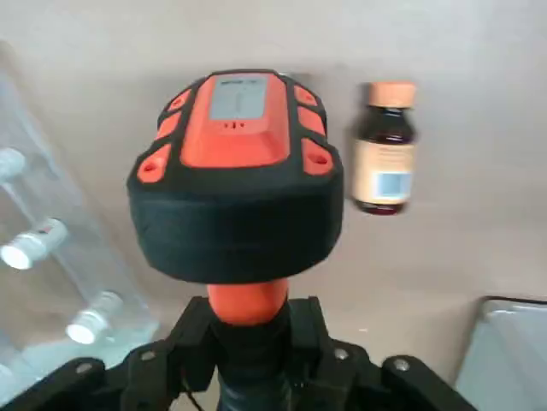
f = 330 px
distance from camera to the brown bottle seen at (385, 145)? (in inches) Roughly 9.5 inches.
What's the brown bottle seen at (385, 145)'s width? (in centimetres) Close to 4.1 centimetres.
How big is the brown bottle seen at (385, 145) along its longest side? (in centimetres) 9.8 centimetres.
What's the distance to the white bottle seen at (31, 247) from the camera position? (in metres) Depth: 0.333 metres.
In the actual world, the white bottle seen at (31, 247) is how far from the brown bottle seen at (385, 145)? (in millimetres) The distance is about 352 millimetres.
